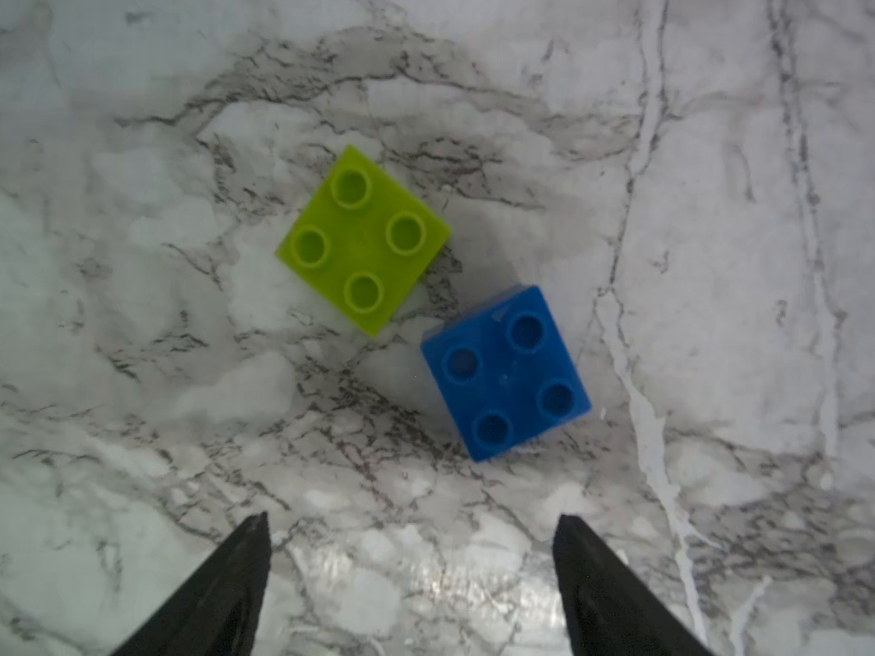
**Tell me the horizontal and vertical moves to align the end effector with the lime brick at x=364, y=238. Measure in inches.**
left: 0.4 inches; up: 2.4 inches

**what's the forward distance to the lime brick at x=364, y=238 from the fingertips along the tool axis
Measure in inches.**
1.1 inches

**Measured only along the gripper's pointing direction, how far away from the fingertips is the blue brick at x=505, y=372? Measure in inches.**
0.6 inches

